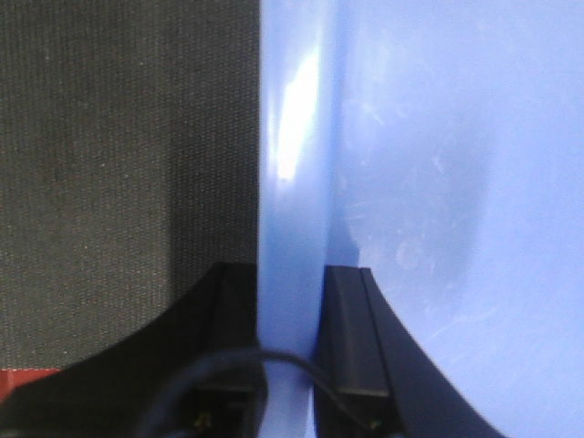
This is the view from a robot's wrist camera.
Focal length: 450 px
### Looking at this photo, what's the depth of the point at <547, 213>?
Relative to the camera, the point at <547, 213> sits at a depth of 14.4 cm.

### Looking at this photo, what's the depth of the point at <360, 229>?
Relative to the camera, the point at <360, 229> sits at a depth of 14.0 cm.

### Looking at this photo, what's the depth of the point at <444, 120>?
Relative to the camera, the point at <444, 120> sits at a depth of 13.5 cm.

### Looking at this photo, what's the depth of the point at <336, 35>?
Relative to the camera, the point at <336, 35> sits at a depth of 11.8 cm.

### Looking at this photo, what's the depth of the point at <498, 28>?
Relative to the camera, the point at <498, 28> sits at a depth of 12.3 cm.

